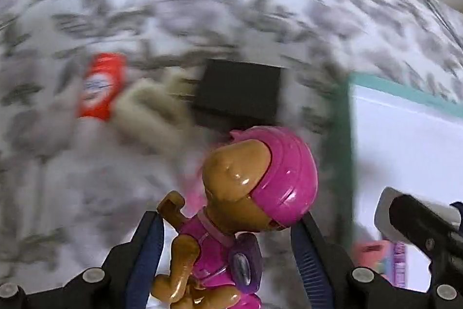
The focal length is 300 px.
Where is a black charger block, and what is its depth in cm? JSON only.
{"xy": [241, 95], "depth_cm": 16.3}
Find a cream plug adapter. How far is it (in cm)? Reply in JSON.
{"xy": [148, 112], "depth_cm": 18.1}
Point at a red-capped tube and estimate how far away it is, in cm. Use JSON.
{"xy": [102, 92], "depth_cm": 19.0}
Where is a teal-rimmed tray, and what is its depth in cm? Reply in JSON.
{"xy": [345, 158], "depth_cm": 20.9}
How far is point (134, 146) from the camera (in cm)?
20.1
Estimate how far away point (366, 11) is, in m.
0.292
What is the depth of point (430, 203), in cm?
13.1
